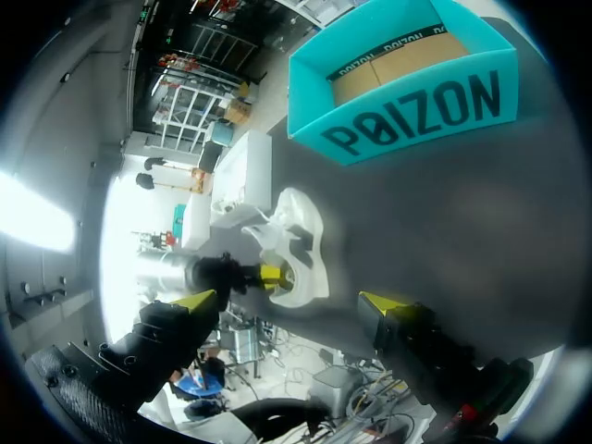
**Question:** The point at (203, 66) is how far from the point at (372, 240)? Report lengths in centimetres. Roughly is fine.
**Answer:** 377 centimeters

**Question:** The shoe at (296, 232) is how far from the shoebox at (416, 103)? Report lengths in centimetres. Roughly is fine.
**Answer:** 35 centimeters

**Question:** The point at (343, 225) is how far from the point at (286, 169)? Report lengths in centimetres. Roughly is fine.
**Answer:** 28 centimeters

